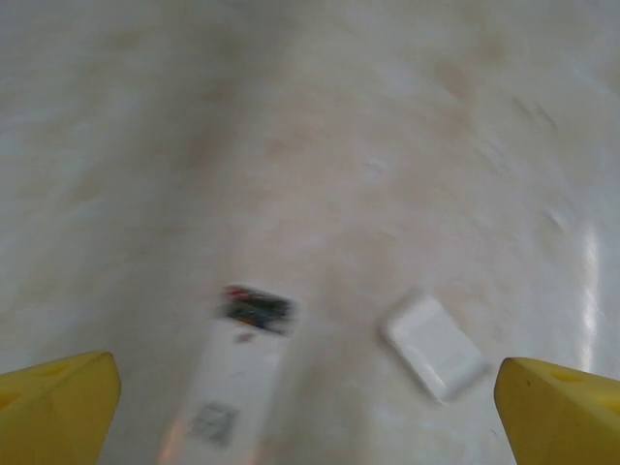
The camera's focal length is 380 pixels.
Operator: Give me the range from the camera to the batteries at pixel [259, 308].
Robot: 23.4 cm
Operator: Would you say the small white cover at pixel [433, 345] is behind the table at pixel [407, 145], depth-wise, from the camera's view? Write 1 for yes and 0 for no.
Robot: 0
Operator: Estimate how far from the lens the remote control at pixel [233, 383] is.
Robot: 21.9 cm
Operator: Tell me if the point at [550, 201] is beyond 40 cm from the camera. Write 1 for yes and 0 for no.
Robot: 0
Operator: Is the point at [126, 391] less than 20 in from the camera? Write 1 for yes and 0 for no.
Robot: 1
